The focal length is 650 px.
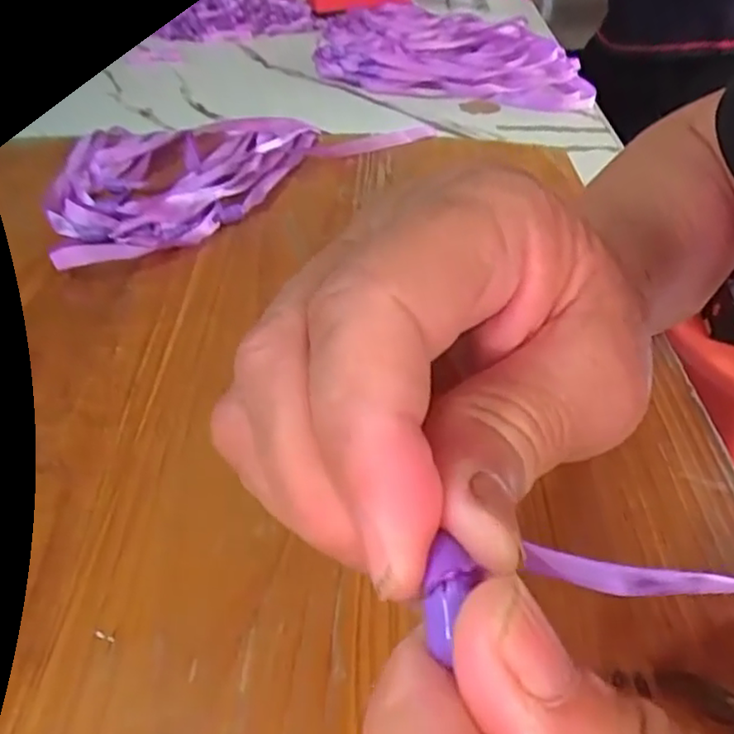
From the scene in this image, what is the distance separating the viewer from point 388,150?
436 mm

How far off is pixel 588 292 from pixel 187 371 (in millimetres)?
183

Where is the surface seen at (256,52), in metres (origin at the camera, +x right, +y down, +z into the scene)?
(-0.136, -0.387, 0.801)

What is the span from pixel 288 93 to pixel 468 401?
0.752 metres

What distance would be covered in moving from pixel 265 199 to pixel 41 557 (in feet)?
0.825

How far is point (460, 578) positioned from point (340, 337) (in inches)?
1.54

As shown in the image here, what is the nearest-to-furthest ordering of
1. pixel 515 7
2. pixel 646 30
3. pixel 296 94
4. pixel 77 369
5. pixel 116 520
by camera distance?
pixel 116 520
pixel 77 369
pixel 296 94
pixel 646 30
pixel 515 7

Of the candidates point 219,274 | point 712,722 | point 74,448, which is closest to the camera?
point 712,722

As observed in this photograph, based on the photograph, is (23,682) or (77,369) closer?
(23,682)

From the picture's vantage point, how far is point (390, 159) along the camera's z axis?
42.9 centimetres

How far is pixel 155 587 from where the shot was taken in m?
0.197

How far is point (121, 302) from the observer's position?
1.033 ft

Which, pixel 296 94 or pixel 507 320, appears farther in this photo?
pixel 296 94

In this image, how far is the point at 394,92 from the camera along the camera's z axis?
2.244 feet

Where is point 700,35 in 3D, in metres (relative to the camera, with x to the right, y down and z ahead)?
(0.485, -0.481, 0.947)

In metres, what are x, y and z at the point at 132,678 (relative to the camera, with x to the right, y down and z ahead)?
(-0.063, 0.084, 0.176)

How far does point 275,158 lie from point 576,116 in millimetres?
339

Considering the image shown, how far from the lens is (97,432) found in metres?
0.249

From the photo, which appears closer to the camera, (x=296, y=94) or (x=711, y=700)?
(x=711, y=700)

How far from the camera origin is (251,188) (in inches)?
15.92

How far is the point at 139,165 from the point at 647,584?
406 mm

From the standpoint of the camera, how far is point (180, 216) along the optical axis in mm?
359

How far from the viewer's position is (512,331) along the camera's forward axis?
127 millimetres
